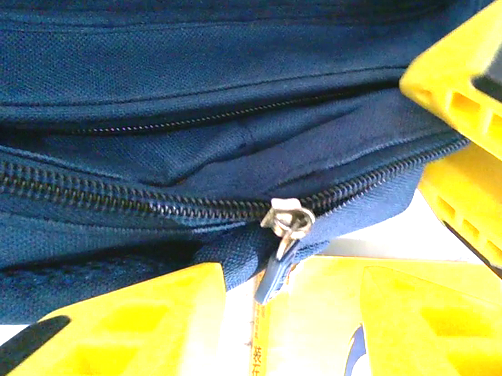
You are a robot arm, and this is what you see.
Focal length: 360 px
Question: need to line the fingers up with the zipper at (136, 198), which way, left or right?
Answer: left

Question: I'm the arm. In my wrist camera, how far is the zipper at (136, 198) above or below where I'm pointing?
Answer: up by 2.6 cm

